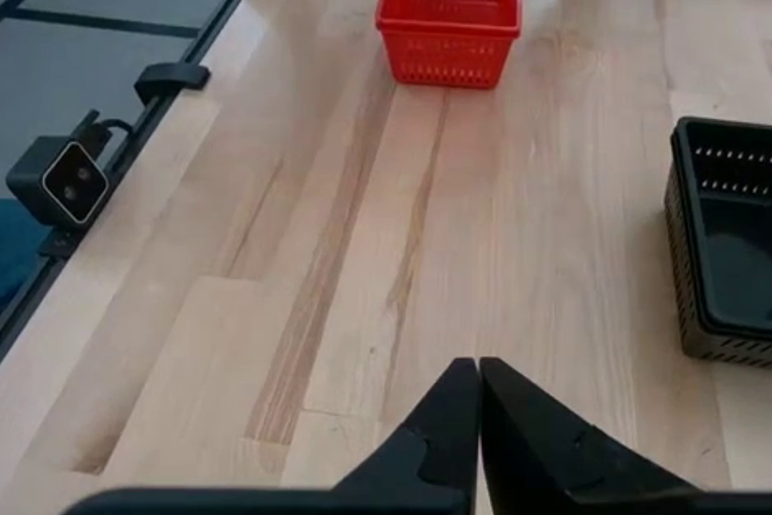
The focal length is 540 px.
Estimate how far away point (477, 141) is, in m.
0.419
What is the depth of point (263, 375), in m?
0.307
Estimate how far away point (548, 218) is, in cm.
37.4
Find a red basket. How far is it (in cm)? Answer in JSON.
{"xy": [449, 27], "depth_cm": 39.9}
